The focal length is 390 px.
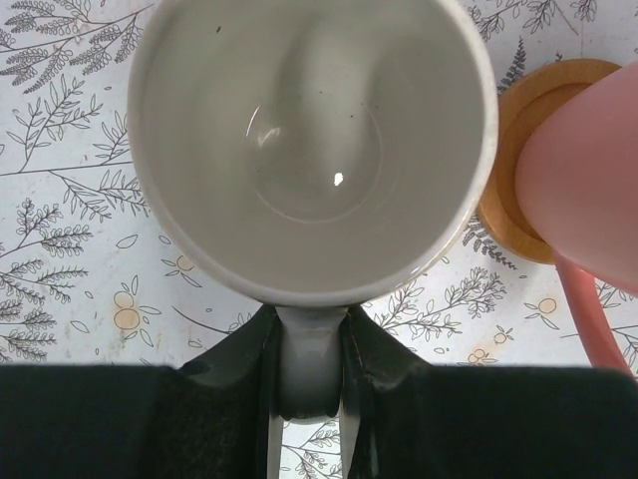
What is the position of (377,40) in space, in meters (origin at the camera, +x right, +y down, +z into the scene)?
(0.015, -0.056, 0.105)

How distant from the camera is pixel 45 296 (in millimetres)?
188

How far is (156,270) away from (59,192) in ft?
0.188

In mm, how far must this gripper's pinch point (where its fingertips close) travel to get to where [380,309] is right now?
53

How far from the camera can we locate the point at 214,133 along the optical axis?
0.120 meters

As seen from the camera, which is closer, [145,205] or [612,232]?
[612,232]

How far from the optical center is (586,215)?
115mm

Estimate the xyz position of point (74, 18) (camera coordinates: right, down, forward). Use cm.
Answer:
(-10.7, -9.8, 16.6)

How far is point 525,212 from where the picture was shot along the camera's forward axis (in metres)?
0.166

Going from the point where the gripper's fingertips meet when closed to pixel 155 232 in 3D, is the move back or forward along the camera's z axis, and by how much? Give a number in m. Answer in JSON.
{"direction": "forward", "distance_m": 0.033}

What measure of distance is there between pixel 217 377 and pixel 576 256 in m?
0.137

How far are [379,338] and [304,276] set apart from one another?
25 mm

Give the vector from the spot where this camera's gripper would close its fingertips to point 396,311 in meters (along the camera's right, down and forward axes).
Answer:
(0.040, 0.014, 0.039)

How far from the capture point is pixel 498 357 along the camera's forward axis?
7.60 inches

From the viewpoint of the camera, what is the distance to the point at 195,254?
0.089 m

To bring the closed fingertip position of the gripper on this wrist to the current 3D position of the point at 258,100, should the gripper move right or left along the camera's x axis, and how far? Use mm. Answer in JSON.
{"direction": "left", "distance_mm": 18}

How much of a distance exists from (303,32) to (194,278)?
0.400ft

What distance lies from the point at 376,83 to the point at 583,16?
11.4 cm

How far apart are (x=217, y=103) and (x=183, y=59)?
0.074 ft

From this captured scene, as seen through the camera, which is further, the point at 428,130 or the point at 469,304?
the point at 469,304

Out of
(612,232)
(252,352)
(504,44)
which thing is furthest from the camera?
(504,44)

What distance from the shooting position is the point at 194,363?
0.076 metres

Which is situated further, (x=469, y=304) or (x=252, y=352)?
(x=469, y=304)

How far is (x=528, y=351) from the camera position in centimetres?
19.2

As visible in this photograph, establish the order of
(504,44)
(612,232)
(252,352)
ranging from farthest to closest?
(504,44), (612,232), (252,352)

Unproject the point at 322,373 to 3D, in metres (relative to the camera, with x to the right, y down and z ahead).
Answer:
(0.000, 0.035, 0.106)

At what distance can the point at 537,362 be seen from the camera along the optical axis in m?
0.194
